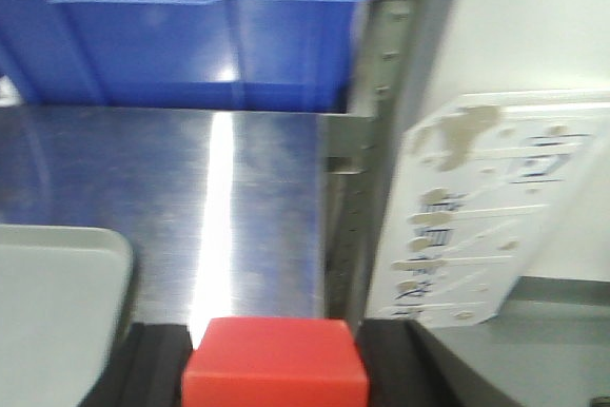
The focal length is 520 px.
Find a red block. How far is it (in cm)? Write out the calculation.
Location: (276, 386)
Edges: (182, 401), (366, 401)
Apparent size = 366 - 182 = 184 px
Physical size: about 3.2 cm
Distance = focal length * physical size / apparent size = 520 * 3.2 / 184 = 9.0 cm
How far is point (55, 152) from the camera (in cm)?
46.2
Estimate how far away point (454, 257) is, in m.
0.99
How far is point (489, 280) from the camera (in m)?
1.06
